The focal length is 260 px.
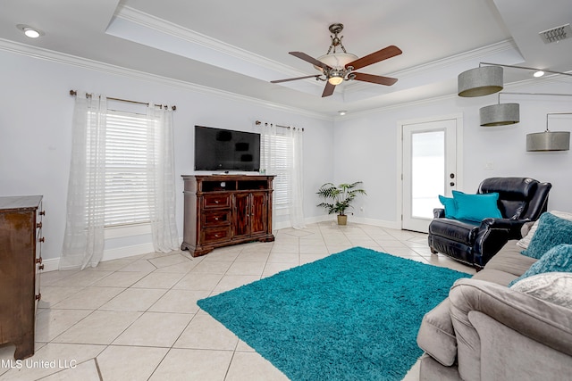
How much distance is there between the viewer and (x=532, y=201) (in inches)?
121

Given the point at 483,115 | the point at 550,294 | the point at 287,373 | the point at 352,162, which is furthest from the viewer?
the point at 352,162

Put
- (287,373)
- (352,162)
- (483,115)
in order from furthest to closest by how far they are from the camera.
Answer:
(352,162) > (483,115) > (287,373)

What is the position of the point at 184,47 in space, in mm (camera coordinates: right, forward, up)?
(-1193, 3072, 1681)

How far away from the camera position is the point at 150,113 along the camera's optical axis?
11.7 feet

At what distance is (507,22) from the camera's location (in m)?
2.43

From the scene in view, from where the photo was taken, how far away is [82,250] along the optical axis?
3133mm

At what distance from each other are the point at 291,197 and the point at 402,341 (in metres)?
3.77

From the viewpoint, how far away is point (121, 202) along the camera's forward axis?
345cm

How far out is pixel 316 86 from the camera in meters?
4.52

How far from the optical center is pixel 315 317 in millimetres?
1986

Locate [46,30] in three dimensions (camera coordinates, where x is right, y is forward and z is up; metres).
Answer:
(-2.33, 2.54, 1.56)

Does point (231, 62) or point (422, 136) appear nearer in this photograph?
point (231, 62)

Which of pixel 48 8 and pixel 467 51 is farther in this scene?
pixel 467 51

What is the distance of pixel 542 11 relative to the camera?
2.21m

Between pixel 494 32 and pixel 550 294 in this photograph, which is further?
pixel 494 32

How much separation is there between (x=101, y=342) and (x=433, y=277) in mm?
2930

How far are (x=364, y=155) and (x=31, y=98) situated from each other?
534cm

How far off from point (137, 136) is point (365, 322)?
3.49 m

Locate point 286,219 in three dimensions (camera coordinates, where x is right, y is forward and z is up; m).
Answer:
(0.01, 5.38, -0.61)

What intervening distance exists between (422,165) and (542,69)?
6.66 feet

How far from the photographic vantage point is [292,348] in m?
1.63

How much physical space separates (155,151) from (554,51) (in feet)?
16.2
